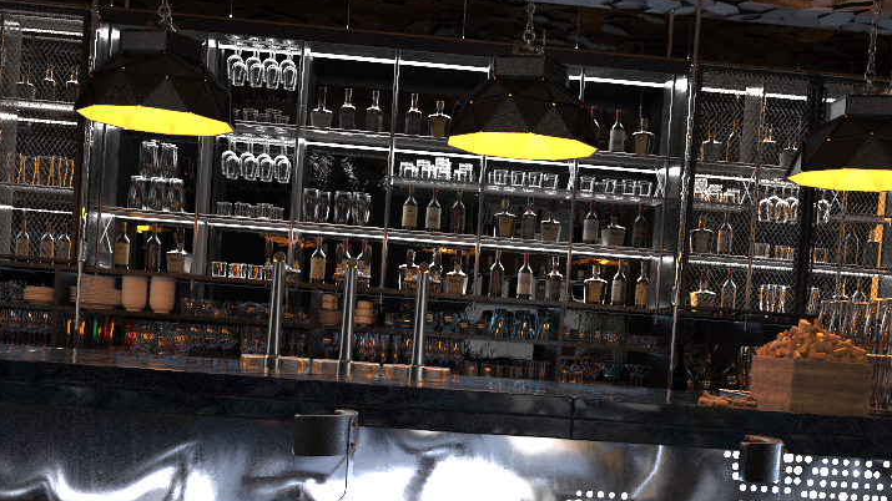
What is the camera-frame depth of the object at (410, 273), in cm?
685.2
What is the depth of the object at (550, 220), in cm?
688.7
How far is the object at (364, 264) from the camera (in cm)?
683.8
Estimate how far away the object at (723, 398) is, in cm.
395.1
